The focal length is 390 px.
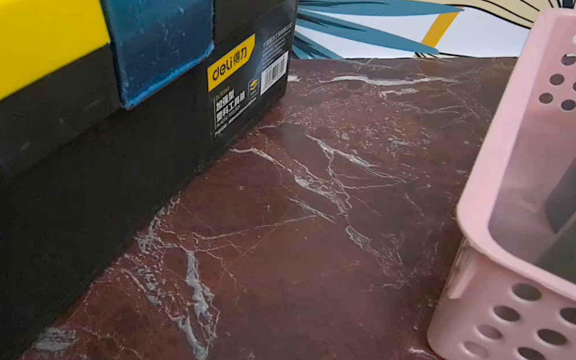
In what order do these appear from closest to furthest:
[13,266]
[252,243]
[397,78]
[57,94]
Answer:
[57,94], [13,266], [252,243], [397,78]

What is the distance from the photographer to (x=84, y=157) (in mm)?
158

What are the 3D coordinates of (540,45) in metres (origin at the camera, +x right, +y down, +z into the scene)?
(0.155, -0.080, 0.279)

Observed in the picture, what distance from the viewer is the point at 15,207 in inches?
5.29

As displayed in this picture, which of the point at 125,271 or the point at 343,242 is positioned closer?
the point at 125,271

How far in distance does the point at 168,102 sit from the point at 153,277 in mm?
96

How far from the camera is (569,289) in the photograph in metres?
0.154

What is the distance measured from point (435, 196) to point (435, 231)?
0.100ft

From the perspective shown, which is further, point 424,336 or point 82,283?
point 424,336

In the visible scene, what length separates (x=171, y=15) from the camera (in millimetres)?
162

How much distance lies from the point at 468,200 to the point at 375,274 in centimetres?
8.4

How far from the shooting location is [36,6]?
10.6 cm

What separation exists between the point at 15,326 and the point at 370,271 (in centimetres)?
19.2

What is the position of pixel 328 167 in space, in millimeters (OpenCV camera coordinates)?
(27, -9, 304)

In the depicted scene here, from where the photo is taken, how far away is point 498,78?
0.421m

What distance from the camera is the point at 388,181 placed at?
30.0cm

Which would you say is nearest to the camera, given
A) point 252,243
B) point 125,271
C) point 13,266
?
point 13,266

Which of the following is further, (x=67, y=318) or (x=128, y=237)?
(x=128, y=237)

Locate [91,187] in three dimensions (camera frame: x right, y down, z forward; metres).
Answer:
(-0.095, 0.004, 0.172)

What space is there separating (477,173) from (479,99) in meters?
0.233

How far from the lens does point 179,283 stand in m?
0.218

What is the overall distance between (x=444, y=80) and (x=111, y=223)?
1.124 feet

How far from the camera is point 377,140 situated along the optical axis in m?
0.334
